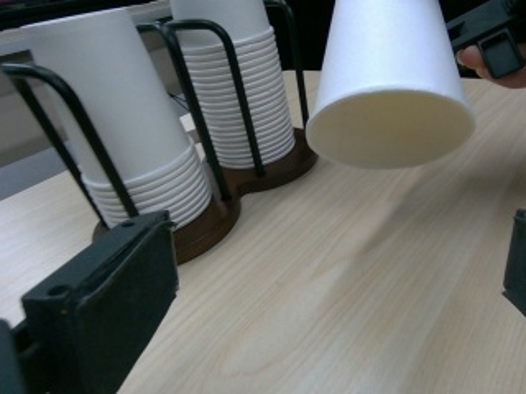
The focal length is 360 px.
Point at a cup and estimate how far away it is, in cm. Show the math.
Position in the image: (393, 119)
Edges: (319, 84), (461, 84)
Apparent size = 461 − 319 = 142 px
True size ≈ 6.0 cm
Depth = focal length × true size ÷ apparent size = 360 × 6.0 ÷ 142 = 15.2 cm
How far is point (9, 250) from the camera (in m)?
0.272
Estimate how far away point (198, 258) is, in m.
0.232
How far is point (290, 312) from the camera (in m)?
0.187
